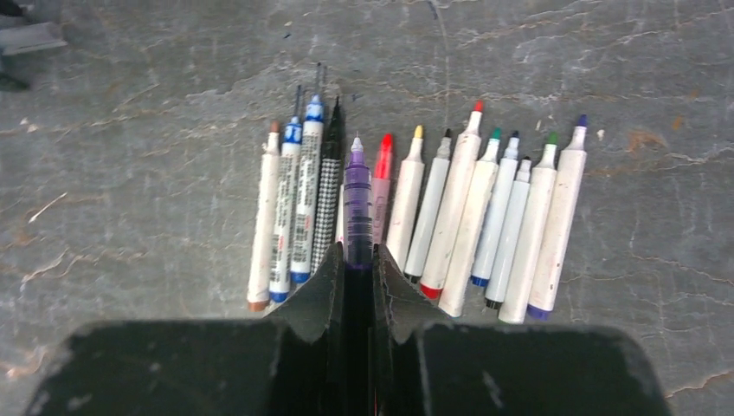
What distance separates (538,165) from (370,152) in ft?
0.30

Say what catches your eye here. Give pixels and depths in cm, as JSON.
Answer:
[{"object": "purple pen", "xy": [357, 199], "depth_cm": 12.2}]

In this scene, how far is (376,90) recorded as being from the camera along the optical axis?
0.22 metres

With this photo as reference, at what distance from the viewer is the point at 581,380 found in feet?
0.10

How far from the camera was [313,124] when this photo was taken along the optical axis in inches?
8.32

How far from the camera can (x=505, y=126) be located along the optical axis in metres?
0.21

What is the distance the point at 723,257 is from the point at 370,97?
20.8 cm

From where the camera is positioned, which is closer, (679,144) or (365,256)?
(365,256)

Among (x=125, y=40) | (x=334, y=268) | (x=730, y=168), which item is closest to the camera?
(x=334, y=268)

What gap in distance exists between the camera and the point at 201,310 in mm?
234

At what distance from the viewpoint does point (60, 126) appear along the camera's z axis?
0.798 ft

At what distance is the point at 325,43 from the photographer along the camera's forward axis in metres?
0.22

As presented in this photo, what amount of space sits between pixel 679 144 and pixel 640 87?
36 millimetres

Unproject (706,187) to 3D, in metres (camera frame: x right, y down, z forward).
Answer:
(0.181, -0.011, 0.197)

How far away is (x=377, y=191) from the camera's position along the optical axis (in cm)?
21.0

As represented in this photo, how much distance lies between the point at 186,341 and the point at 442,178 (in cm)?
18.5

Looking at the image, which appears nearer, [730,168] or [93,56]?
[730,168]

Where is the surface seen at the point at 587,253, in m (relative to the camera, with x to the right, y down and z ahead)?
(0.122, 0.024, 0.205)
